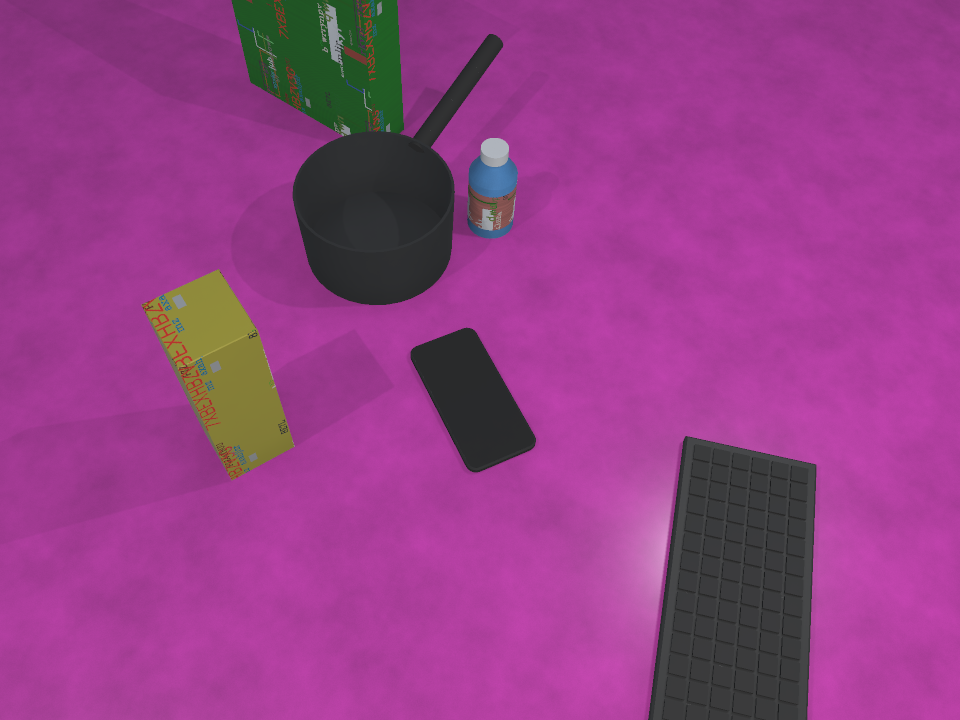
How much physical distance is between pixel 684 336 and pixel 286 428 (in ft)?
1.42

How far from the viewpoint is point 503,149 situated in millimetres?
955

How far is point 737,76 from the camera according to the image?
120.2 cm

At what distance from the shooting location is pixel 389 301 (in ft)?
3.23

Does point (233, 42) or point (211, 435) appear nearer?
point (211, 435)

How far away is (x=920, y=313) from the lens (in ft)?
3.30

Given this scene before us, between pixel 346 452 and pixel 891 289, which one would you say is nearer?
pixel 346 452

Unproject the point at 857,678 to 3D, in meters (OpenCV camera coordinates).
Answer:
(0.332, 0.280, 0.794)

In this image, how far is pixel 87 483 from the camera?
86.6cm

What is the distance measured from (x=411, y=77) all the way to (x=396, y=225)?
0.835ft

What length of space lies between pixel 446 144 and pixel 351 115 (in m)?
0.12

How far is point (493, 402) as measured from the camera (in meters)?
0.92

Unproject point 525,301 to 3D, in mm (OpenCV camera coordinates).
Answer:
(50, -65, 996)

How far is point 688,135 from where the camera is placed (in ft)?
3.74

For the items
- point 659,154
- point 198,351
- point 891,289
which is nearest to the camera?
point 198,351

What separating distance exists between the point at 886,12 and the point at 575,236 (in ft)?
2.07

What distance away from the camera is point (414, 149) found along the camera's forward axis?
3.276 ft
